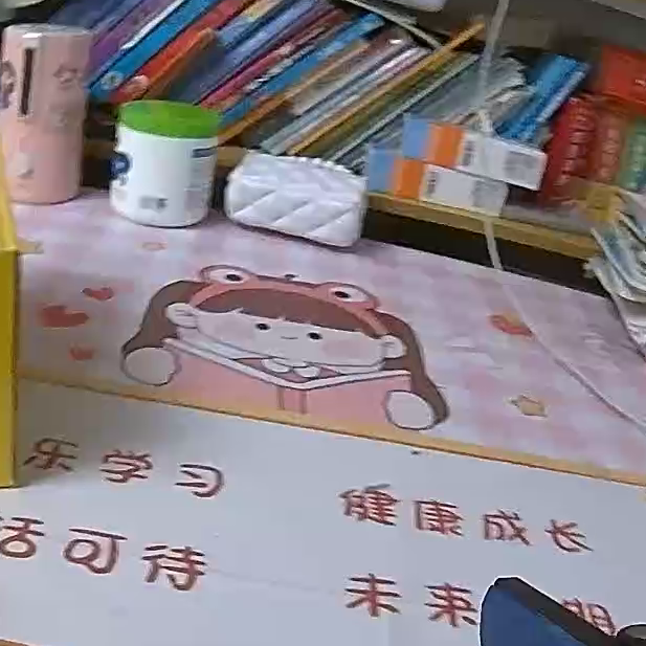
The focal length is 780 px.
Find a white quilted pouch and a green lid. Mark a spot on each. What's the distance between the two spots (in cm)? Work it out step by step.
White quilted pouch: at (297, 197), depth ≈ 68.5 cm
Green lid: at (170, 119), depth ≈ 64.7 cm
Offset across the image ≈ 12.8 cm
Depth offset = 68.5 - 64.7 = 3.8 cm
Straight-line distance = √(offset across the image² + depth offset²) = √(12.8² + 3.8²) = 13.4 cm
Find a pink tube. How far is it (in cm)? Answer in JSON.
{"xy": [46, 113], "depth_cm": 66.2}
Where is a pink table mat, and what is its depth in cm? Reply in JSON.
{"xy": [313, 542], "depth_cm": 36.4}
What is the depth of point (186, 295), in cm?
57.8
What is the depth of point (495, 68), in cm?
74.9
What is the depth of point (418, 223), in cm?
79.1
